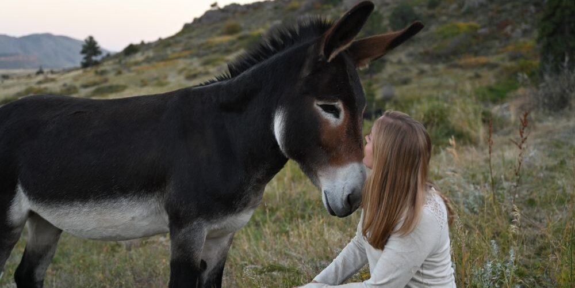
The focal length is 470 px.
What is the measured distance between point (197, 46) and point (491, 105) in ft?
129

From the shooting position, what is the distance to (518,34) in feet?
90.3

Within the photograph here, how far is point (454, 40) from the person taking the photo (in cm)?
2819

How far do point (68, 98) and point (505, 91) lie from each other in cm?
1460

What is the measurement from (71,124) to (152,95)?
0.52 metres

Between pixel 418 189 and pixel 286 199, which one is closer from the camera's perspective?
pixel 418 189

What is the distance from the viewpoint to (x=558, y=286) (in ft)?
9.47

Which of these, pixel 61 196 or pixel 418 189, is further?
pixel 61 196

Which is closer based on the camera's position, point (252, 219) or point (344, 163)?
point (344, 163)

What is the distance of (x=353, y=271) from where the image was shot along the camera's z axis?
8.54 ft

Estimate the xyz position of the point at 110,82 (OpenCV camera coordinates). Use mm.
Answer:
(-12203, -4266, 32156)

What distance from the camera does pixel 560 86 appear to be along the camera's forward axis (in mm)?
10211

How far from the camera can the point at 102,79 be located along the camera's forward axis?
3316 cm

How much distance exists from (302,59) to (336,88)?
0.92 ft

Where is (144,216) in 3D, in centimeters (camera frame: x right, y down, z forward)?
(-81, 41, 264)

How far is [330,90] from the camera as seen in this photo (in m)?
2.36

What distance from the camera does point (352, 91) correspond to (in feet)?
7.84

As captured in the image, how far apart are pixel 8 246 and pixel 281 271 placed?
6.30 feet

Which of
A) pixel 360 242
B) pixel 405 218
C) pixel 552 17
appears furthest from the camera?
pixel 552 17

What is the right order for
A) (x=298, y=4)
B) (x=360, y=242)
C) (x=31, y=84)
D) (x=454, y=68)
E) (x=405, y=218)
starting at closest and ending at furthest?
(x=405, y=218) → (x=360, y=242) → (x=454, y=68) → (x=31, y=84) → (x=298, y=4)

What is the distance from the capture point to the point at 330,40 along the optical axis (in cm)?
231

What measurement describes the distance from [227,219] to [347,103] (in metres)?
0.91

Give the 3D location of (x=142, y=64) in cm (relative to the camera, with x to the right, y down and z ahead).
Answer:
(-1294, -705, 4153)
